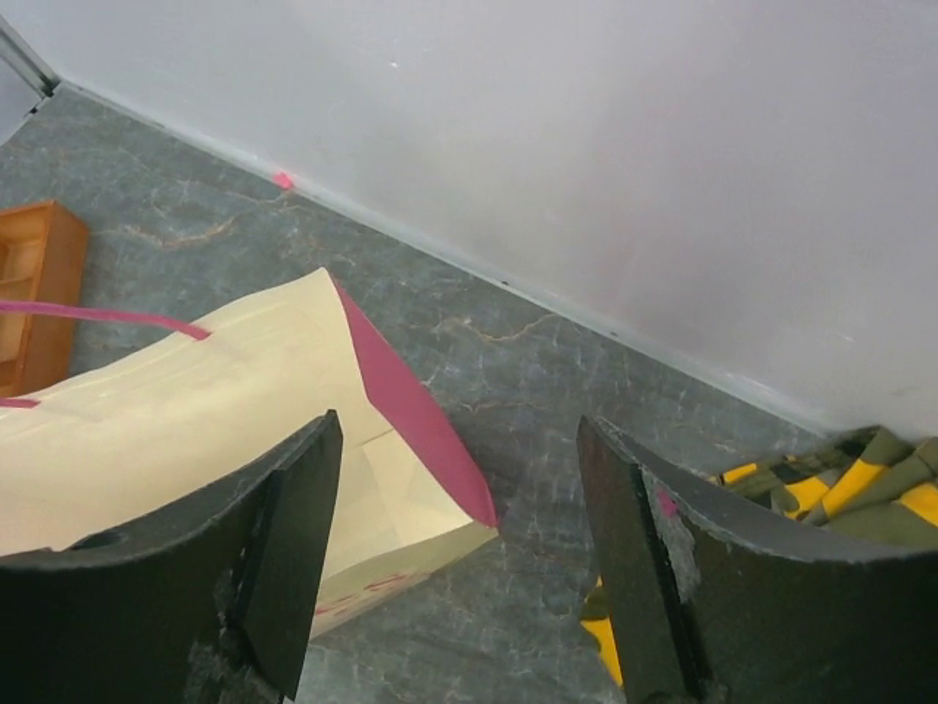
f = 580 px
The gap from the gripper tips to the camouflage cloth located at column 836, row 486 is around 14.6 inches.
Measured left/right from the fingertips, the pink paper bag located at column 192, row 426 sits 4.9 inches left.
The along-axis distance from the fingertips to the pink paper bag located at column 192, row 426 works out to 2.6 inches.
